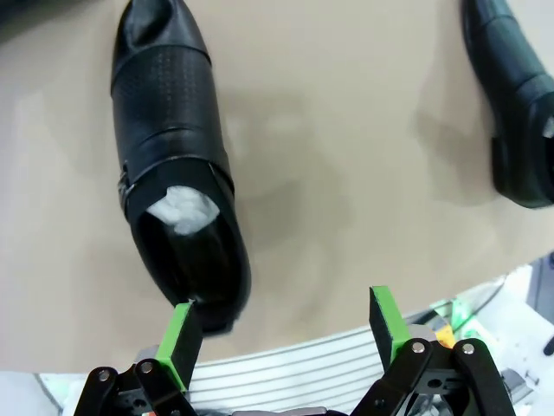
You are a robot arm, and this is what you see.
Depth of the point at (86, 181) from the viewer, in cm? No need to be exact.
25 cm.
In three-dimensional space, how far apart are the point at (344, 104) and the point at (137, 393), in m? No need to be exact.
0.26 m.
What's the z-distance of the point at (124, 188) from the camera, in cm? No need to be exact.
19 cm.
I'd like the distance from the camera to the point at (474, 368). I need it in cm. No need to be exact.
7 cm.
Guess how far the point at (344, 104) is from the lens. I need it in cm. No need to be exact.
27 cm.
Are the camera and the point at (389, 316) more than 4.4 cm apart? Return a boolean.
True
